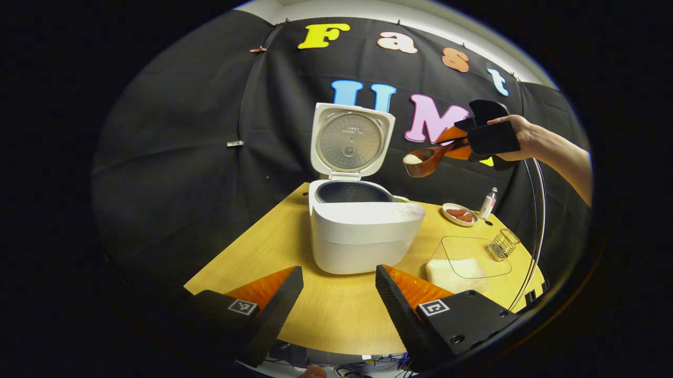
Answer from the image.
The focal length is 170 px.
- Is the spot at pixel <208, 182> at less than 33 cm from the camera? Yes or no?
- No.
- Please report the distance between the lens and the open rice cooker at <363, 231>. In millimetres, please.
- Its depth is about 282 mm.
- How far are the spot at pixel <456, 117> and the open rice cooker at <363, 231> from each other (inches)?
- About 35.4 in.
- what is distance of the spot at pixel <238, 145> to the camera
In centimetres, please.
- Somewhere near 78.9 cm.
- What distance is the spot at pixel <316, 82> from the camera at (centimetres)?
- 69.7 cm.
